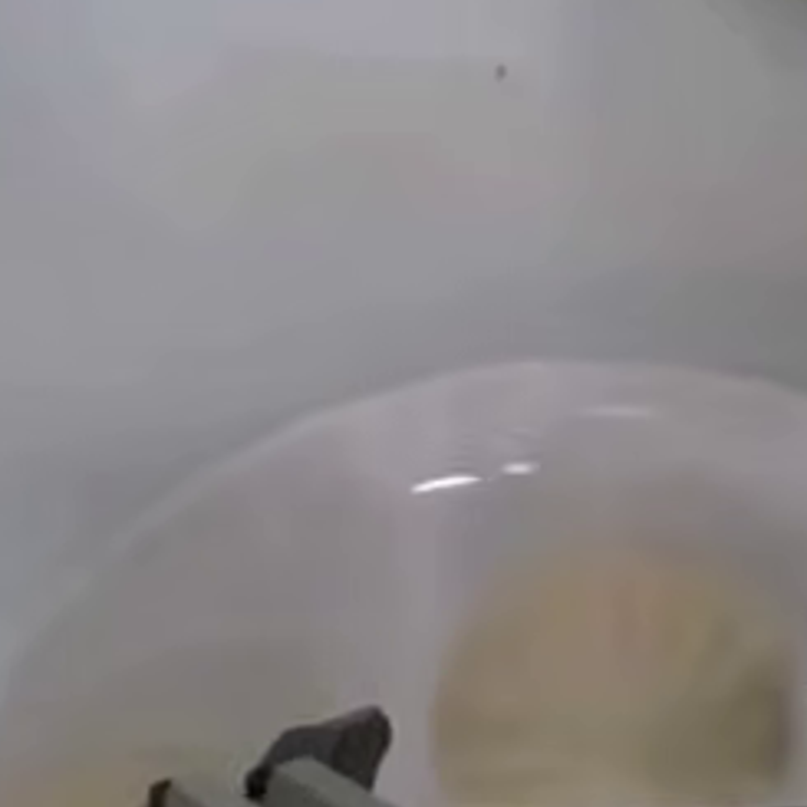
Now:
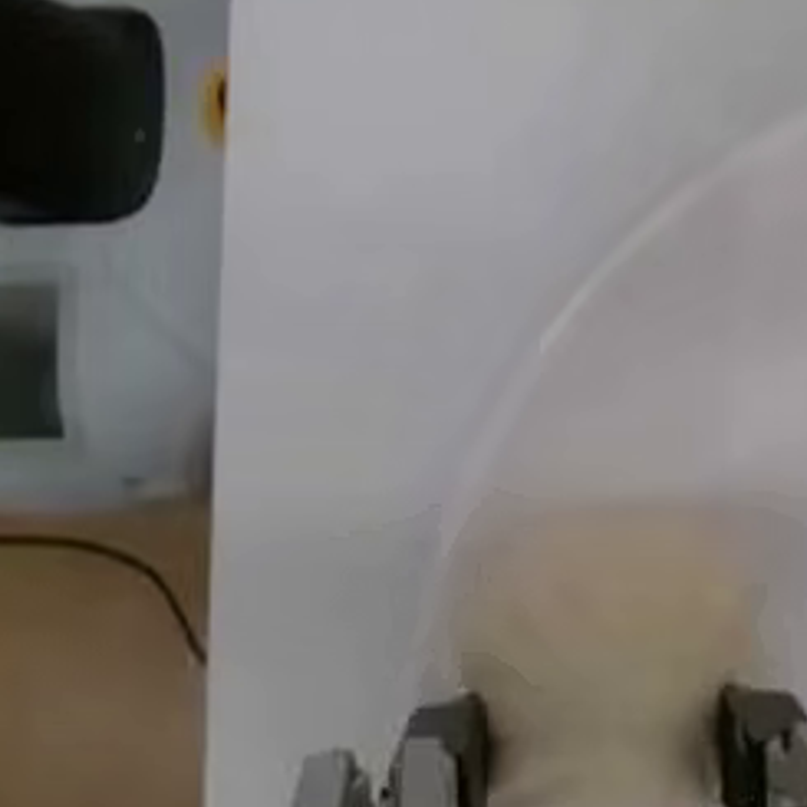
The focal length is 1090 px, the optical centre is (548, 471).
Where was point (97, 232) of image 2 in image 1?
out of view
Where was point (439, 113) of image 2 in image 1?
[75, 277]
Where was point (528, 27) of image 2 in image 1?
[181, 206]
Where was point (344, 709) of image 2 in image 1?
out of view
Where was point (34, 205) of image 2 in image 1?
out of view
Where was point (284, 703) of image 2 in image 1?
out of view
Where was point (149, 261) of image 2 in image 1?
out of view
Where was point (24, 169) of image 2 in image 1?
out of view
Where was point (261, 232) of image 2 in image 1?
out of view
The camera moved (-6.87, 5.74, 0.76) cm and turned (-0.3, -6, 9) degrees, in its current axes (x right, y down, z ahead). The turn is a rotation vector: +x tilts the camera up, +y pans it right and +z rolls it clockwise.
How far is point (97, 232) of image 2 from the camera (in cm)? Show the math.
Same point in image 1: out of view, so can't triangulate
Depth ≈ 79.2 cm
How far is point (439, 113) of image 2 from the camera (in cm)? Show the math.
Same point in image 1: (75, 277)
Lens distortion: small
Corrected for the turn = (75, 277) rotated by (0.3, 6, -9) degrees = (181, 344)
Parallax in x = 181 - 439 = -258 px
Pixels from centre = 181 - 548 = -367 px
Depth = (focal length * move right - pixels from centre * move ahead) / parallax = (1090 * (-6.87) - (-367) * 0.76) / (-258) = (-7488.3 - (-278.92)) / (-258) = -7209.38 / (-258) = 27.9 cm
